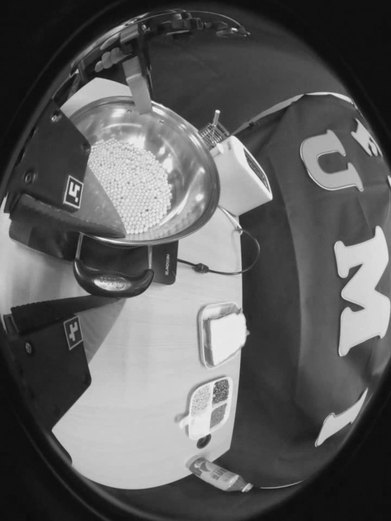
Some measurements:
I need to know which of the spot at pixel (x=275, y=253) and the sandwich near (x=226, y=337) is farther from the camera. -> the spot at pixel (x=275, y=253)
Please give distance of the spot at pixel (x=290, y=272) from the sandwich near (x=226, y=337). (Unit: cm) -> ~32.1 cm
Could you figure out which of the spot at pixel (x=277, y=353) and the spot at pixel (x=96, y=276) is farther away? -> the spot at pixel (x=277, y=353)
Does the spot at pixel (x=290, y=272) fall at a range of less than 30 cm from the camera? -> no
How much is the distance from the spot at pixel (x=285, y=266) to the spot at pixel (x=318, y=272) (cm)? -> ~13.1 cm
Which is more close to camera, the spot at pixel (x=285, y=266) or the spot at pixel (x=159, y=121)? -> the spot at pixel (x=159, y=121)
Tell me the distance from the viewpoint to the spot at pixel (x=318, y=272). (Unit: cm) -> ~40.9 cm
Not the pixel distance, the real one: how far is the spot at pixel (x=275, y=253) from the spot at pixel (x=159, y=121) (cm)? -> ~53.0 cm
